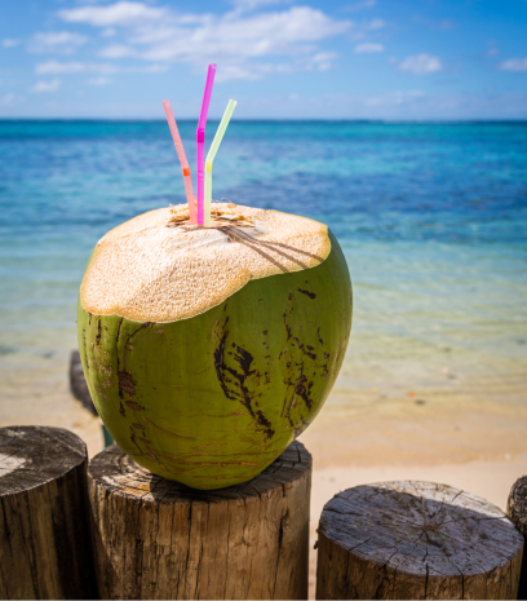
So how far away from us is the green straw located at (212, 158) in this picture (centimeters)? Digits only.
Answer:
60.4
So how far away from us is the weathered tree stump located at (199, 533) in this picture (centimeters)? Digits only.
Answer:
63.4
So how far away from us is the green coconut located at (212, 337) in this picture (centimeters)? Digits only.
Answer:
56.6
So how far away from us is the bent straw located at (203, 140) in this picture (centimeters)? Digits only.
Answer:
59.7
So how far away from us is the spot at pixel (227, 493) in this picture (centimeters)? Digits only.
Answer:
64.9
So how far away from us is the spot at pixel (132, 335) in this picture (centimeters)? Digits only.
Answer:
57.6
